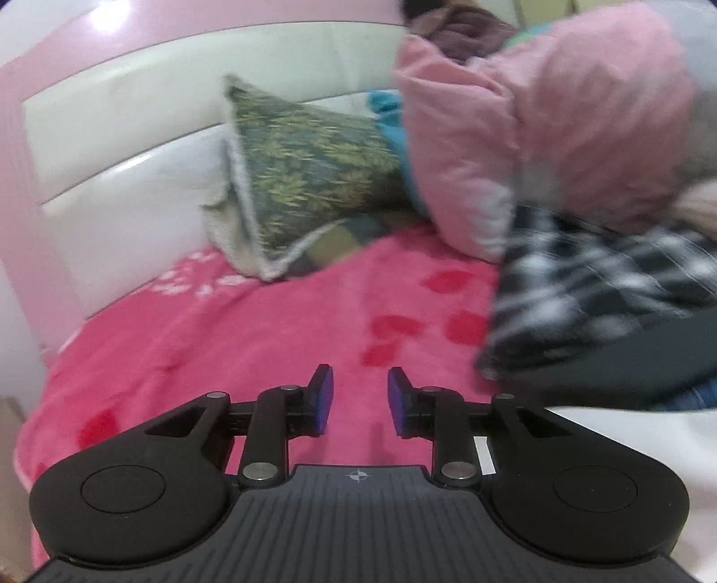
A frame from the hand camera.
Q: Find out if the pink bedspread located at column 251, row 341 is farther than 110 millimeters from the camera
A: Yep
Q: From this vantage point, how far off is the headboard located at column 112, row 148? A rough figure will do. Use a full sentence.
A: The camera is separated from the headboard located at column 112, row 148 by 372 millimeters.
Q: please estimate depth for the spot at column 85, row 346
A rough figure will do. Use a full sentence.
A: Measured from the camera, the spot at column 85, row 346 is 298 millimeters away.
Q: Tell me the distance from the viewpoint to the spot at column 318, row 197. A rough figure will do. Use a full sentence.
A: In camera coordinates, the spot at column 318, row 197 has a depth of 370 millimeters.
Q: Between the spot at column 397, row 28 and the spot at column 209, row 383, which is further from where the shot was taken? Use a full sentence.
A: Between the spot at column 209, row 383 and the spot at column 397, row 28, the object deeper in the scene is the spot at column 397, row 28.
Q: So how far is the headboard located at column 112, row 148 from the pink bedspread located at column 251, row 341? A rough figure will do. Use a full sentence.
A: The headboard located at column 112, row 148 and the pink bedspread located at column 251, row 341 sit about 400 millimeters from each other.
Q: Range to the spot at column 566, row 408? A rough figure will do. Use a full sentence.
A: Judging by eye, the spot at column 566, row 408 is 152 millimeters from the camera.
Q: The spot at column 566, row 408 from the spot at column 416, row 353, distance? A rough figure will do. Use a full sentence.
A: The spot at column 416, row 353 lies at a distance from the spot at column 566, row 408 of about 114 millimeters.
